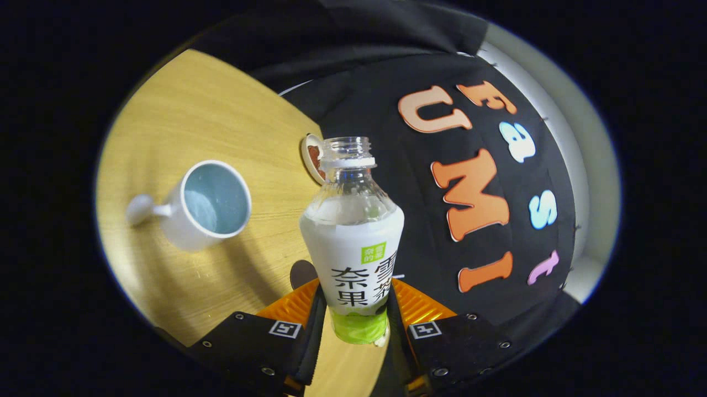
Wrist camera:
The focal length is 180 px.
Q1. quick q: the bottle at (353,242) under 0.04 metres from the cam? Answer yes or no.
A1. no

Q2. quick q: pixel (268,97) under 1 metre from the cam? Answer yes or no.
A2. yes

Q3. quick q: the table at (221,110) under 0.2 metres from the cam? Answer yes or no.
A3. no

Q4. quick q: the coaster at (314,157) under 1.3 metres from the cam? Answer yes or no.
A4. yes

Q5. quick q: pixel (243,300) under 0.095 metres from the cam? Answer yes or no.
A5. no

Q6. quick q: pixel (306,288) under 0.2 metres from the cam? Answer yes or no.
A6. yes

